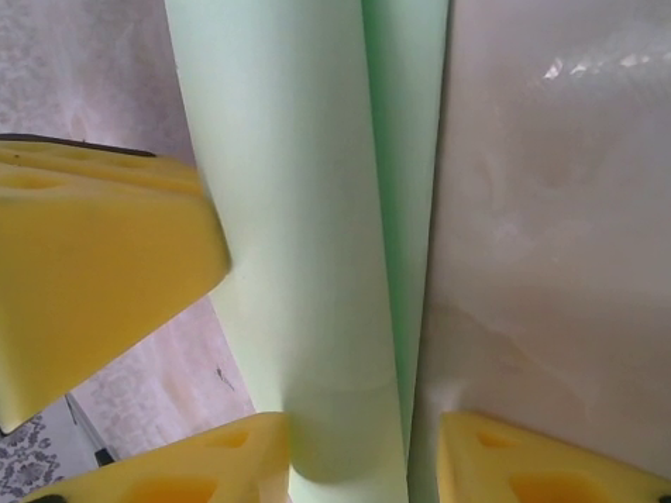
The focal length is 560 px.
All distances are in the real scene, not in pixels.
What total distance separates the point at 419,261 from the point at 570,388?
0.091 feet

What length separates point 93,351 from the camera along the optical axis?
0.257 feet

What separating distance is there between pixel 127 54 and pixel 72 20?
0.169 ft

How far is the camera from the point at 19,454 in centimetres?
69.9

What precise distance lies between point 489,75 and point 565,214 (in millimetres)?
19

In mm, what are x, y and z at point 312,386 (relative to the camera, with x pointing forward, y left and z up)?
(96, 4, -23)

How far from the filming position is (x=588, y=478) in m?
0.07

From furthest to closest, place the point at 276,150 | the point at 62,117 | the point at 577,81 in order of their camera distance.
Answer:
the point at 62,117 > the point at 276,150 > the point at 577,81

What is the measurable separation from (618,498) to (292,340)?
5.2 cm

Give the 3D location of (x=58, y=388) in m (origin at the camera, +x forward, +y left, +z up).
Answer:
(0.074, 0.036, -0.018)

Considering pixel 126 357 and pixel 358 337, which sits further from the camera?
pixel 126 357

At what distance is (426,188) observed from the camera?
80 mm

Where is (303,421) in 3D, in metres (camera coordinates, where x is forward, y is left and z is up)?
(0.100, 0.006, -0.030)

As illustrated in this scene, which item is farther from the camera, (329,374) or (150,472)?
(329,374)

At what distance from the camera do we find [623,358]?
2.53 inches

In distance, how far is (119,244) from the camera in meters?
0.09

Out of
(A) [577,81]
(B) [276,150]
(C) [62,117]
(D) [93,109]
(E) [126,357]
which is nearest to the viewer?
(A) [577,81]

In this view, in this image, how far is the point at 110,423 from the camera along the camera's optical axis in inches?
17.90

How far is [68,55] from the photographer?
213 millimetres

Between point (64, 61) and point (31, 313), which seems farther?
point (64, 61)

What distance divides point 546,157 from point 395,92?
0.02 metres

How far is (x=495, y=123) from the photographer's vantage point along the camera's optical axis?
0.223 ft

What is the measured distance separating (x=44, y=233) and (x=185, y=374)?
0.521 feet
